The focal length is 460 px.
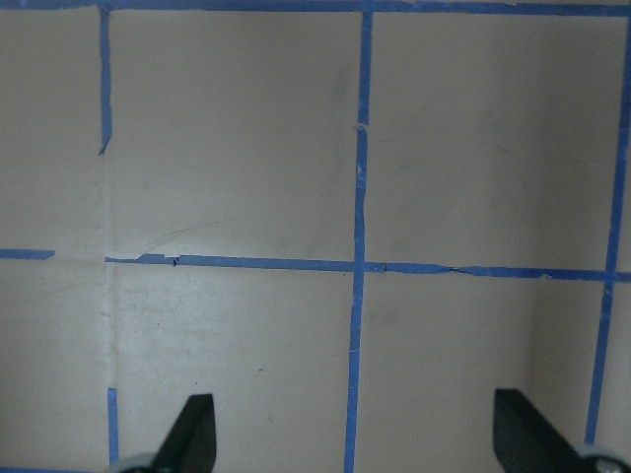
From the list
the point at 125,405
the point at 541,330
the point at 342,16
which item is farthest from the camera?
the point at 125,405

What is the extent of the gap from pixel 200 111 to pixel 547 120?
0.319 metres

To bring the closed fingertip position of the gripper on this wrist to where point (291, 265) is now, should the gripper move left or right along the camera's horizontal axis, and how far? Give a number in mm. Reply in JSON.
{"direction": "left", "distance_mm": 37}

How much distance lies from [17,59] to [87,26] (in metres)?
0.076

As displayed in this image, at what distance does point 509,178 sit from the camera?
1.394ft

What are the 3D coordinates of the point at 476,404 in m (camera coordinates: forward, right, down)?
(0.454, 0.158, 0.167)

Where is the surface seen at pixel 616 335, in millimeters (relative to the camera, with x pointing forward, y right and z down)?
(439, 288, 95)

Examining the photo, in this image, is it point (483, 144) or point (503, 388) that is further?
point (503, 388)

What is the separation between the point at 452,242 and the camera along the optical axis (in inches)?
17.12

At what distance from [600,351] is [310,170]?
1.083 ft

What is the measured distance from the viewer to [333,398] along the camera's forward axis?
46.0 centimetres

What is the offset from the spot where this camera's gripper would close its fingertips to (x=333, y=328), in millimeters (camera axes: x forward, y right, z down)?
(291, 4, 33)

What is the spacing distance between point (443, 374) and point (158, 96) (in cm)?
38.3

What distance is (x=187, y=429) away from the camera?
0.400ft

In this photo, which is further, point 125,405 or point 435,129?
point 125,405

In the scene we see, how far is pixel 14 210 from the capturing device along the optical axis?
450 millimetres

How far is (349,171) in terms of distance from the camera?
431 millimetres

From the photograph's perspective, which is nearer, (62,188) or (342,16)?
(342,16)

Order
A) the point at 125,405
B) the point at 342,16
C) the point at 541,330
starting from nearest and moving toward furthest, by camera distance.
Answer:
the point at 342,16 < the point at 541,330 < the point at 125,405

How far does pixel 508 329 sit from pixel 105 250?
1.311ft

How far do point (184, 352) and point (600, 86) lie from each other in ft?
1.528

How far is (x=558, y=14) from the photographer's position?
405 millimetres

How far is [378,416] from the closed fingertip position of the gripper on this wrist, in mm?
328

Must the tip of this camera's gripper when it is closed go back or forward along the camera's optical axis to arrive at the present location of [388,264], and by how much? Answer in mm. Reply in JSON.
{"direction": "forward", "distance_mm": 280}

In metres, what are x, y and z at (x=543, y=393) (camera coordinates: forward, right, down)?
(0.449, 0.222, 0.154)

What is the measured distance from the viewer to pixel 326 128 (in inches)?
16.79

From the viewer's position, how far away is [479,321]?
17.45 inches
